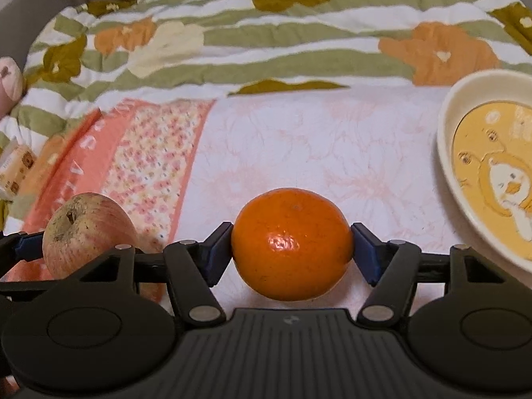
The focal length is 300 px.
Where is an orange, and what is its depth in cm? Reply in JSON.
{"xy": [291, 239], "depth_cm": 11.3}
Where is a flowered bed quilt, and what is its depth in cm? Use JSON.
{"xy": [293, 40], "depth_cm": 64.4}
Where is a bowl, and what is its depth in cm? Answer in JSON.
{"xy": [519, 151], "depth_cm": 20.3}
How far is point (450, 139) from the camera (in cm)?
21.5
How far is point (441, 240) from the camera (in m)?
0.18
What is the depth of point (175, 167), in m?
0.26
